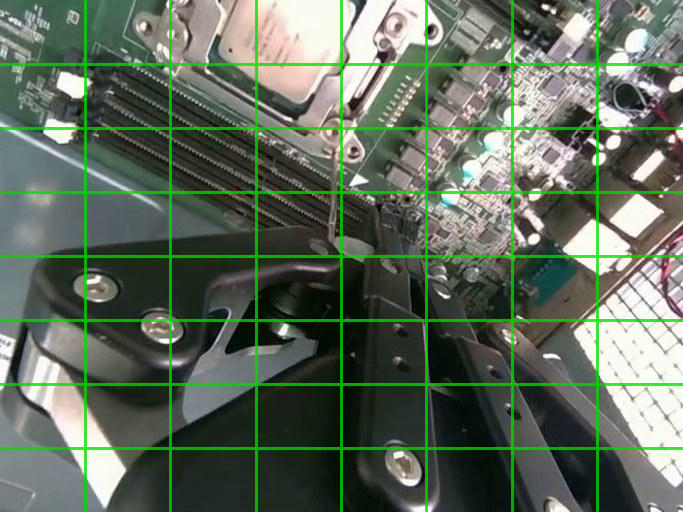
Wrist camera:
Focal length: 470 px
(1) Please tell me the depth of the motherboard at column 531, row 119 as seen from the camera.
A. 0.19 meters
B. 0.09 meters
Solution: A.
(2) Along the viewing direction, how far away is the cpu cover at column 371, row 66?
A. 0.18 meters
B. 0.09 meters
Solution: A.
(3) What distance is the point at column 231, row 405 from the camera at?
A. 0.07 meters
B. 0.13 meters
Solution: A.
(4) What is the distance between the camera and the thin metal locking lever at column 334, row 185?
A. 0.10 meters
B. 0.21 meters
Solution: B.
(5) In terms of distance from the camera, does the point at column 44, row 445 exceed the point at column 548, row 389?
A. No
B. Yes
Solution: A.
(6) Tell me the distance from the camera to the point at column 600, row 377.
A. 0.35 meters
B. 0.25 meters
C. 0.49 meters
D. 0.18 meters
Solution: D.
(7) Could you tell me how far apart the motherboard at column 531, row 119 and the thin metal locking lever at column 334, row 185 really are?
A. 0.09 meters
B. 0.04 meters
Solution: A.
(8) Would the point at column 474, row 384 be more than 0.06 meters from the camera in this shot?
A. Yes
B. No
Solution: A.
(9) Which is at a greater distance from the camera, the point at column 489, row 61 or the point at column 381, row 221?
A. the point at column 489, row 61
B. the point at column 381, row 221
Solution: A.
